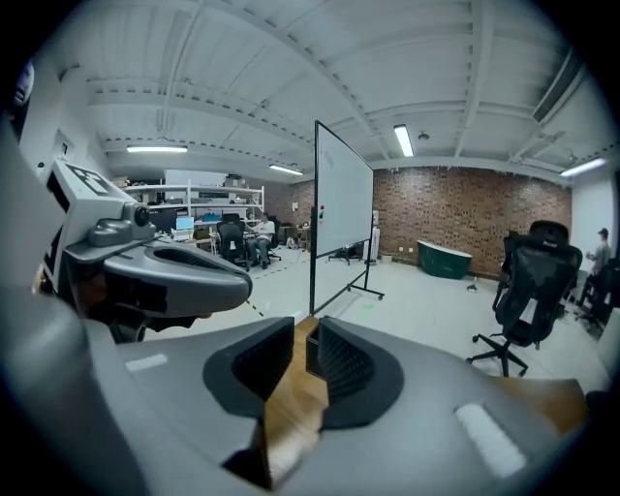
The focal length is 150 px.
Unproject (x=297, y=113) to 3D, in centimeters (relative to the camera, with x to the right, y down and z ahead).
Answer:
(-20.3, -228.2, 200.9)

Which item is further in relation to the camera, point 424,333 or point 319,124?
point 424,333

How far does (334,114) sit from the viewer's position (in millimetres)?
2017

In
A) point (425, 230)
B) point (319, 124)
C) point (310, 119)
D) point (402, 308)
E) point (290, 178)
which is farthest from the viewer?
point (290, 178)

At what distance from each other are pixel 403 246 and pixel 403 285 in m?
1.486

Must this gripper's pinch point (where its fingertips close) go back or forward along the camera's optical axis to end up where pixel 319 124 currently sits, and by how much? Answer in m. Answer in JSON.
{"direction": "forward", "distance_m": 0.677}

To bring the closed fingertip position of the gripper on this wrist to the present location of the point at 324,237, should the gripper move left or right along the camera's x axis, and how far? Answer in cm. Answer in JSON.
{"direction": "right", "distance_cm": 10.3}

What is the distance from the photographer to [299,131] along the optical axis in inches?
101.13

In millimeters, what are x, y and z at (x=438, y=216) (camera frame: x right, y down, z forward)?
(2985, -696, 2730)

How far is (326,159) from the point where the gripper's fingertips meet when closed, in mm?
1014

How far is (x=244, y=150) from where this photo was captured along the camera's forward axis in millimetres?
3237

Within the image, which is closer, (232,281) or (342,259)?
(232,281)

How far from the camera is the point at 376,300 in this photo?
1.847 m

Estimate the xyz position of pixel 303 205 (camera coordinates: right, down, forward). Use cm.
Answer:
(-20.4, -137.9, 486.7)

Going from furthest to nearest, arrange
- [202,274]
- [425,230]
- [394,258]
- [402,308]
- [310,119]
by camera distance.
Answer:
[394,258]
[425,230]
[310,119]
[402,308]
[202,274]

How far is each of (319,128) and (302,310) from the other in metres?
1.822

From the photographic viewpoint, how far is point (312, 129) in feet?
8.191

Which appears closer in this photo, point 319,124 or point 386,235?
point 319,124

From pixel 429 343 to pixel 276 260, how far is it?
3.437m

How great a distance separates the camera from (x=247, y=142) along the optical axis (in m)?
2.882

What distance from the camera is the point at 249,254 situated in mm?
3429

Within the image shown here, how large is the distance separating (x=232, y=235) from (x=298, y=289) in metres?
1.535

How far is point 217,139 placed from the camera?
8.272ft

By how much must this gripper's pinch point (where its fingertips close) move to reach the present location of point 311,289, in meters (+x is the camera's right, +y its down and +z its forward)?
(0.019, 0.240, 0.874)

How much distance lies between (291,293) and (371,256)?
95.15 inches

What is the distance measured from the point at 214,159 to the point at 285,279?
371.8cm

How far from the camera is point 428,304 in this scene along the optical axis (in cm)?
162.9
